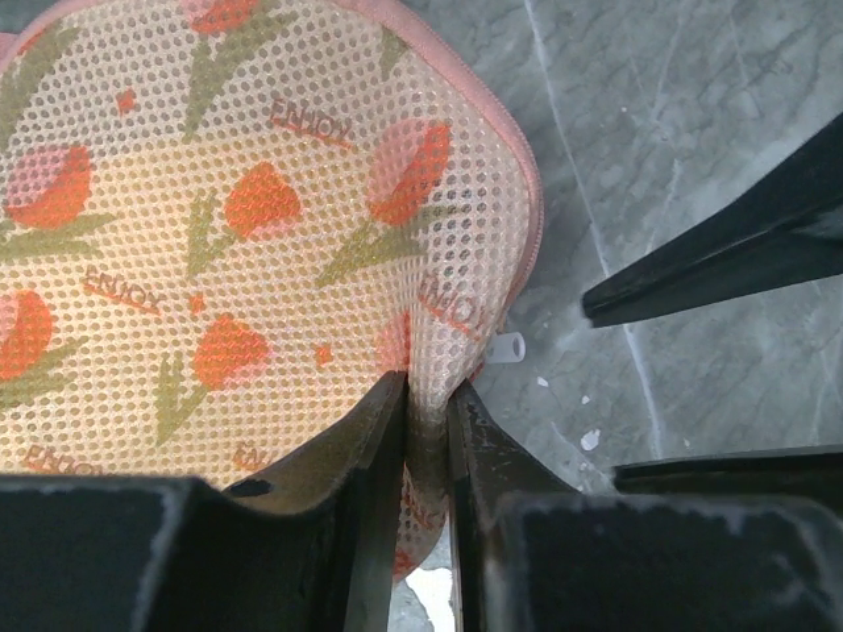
Horizontal alignment with the bag at (241, 229) requires moving which way, left or right? Reply in plain English.
The bag at (241, 229)? left.
Find the depth of the bag at (241, 229). Report lengths in centimeters. Reply in plain English.
The camera is 15.1 centimeters from the bag at (241, 229).
